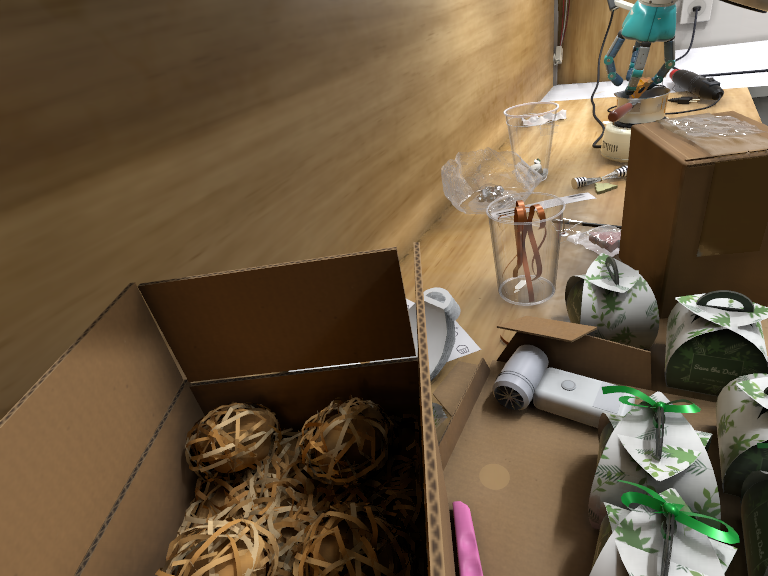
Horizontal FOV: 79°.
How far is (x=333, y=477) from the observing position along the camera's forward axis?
258mm

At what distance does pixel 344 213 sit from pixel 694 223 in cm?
35.0

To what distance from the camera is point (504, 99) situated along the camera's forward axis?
1041 mm

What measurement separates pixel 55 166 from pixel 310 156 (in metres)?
0.244

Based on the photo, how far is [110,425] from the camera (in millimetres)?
217

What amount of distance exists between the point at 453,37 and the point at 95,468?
0.776m

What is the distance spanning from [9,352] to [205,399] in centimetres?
11.1

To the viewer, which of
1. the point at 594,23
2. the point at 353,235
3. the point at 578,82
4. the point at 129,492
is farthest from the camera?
the point at 578,82

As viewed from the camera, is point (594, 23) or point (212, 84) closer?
point (212, 84)

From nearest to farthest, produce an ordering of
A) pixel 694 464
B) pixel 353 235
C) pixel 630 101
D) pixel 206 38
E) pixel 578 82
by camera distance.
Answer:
pixel 694 464
pixel 206 38
pixel 353 235
pixel 630 101
pixel 578 82

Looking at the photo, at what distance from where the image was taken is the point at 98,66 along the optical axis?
0.291m

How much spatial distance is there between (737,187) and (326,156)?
0.383 m

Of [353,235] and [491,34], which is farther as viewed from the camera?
[491,34]

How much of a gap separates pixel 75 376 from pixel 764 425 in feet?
1.262

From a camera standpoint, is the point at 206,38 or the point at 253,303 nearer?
the point at 253,303

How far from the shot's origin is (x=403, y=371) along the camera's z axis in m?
0.274

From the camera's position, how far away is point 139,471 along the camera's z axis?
0.763 feet

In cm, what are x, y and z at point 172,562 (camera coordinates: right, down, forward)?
(-9.2, 11.9, 20.2)

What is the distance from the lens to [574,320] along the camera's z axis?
18.64 inches

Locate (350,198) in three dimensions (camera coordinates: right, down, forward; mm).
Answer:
(-40, -106, 552)

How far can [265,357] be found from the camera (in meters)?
0.272

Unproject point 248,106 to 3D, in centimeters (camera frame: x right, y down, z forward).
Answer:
(-11.6, -15.6, 40.0)

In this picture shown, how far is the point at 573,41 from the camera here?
1.389 meters
